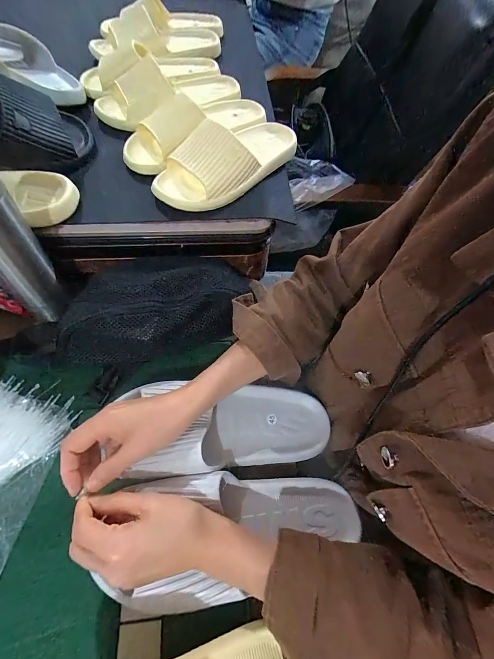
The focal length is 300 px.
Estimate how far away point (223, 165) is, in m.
0.40
